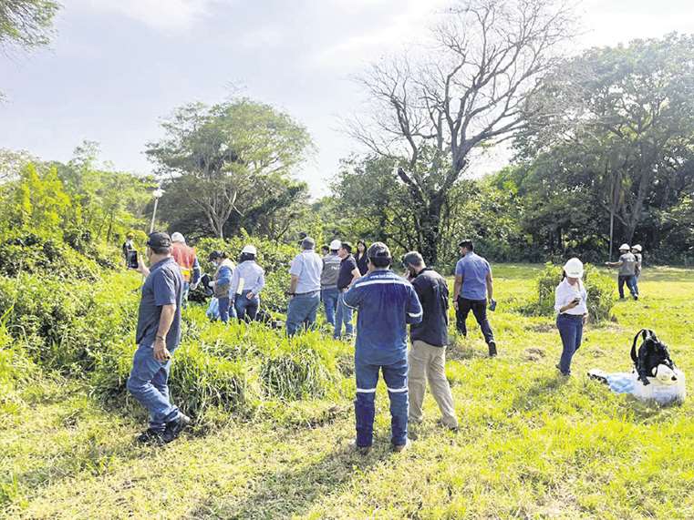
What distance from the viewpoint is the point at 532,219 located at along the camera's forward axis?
2848cm

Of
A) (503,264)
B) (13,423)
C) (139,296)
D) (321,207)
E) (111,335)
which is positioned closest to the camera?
(13,423)

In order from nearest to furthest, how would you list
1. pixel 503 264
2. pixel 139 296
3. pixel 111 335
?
pixel 111 335, pixel 139 296, pixel 503 264

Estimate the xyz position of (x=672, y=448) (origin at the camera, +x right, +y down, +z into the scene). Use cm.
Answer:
(276, 160, 376)

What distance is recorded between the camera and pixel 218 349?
510 centimetres

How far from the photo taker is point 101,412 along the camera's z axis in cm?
432

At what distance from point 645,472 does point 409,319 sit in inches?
83.7

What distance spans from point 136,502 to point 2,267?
6012 millimetres

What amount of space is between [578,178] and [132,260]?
29.5 meters

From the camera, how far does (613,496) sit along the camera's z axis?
10.4ft

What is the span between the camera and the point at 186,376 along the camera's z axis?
446 centimetres

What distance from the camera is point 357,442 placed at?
375cm

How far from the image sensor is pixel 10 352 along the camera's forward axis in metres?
4.80

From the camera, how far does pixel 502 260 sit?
29469 millimetres

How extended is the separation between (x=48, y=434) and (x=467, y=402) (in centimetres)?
407

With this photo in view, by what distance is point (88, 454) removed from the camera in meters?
3.58

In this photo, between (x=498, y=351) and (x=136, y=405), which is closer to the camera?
(x=136, y=405)

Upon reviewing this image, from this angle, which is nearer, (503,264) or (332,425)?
(332,425)

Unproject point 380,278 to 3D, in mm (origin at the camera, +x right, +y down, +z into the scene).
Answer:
(281, 152, 3695)

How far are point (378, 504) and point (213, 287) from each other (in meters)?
5.41

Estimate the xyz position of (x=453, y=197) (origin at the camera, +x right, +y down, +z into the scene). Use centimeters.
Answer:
(449, -265, 1867)

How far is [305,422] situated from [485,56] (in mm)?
19076

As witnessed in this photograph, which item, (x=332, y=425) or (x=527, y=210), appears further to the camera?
(x=527, y=210)
